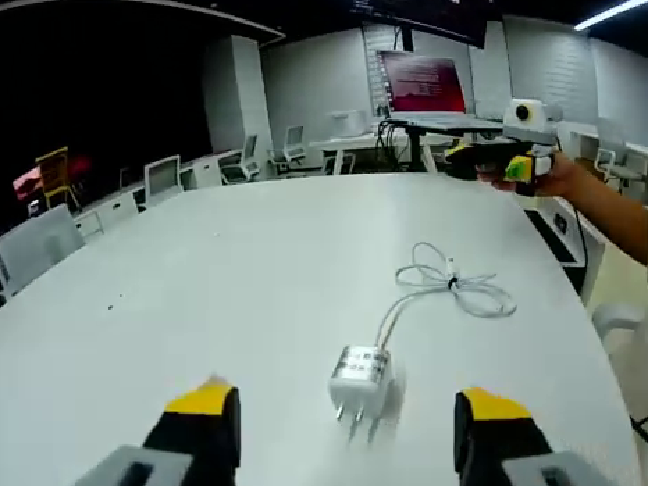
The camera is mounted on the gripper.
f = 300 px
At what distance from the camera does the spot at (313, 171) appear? Depth: 408.4 cm.
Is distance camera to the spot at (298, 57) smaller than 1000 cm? yes
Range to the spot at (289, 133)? Somewhere near 404.5 cm.
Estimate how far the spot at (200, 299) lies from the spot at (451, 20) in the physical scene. Around 105.9 cm, point to point.
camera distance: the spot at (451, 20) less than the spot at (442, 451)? no
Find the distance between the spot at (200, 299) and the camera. The spot at (200, 299) sits about 35.1 cm away.
